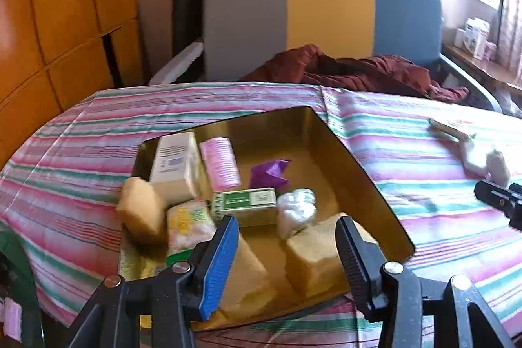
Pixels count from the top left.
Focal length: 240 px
**Question:** Say whether the dark red cloth at pixel 395,74 appears up or down from the gold tray at pixel 323,164 in the image.
**Answer:** up

**Question:** relative to the camera, is the gold tray at pixel 323,164 farther or closer than the dark red cloth at pixel 395,74?
**Answer:** closer

**Question:** Is the pink roller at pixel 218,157 narrow enough to fit in a gripper that opens to 1.9 inches?
**Answer:** Yes.

**Question:** To get to the white box at pixel 175,174 in this view, which way must the dark red cloth at pixel 395,74 slide, left or right?
**Answer:** left

**Question:** Moving the dark red cloth at pixel 395,74 toward the pink roller: up or down, as seen in the picture?
**Answer:** down

**Question:** To put the gold tray at pixel 323,164 where the pink roller is, should it go right or left in the photo?
**Answer:** left

**Question:** If the robot picked up the dark red cloth at pixel 395,74, which way would it have to carry it in the image to reach the white box at pixel 175,174, down or up?
**Answer:** down

**Question:** Would carrying the dark red cloth at pixel 395,74 to the pink roller move it farther from the camera or closer to the camera?
**Answer:** closer

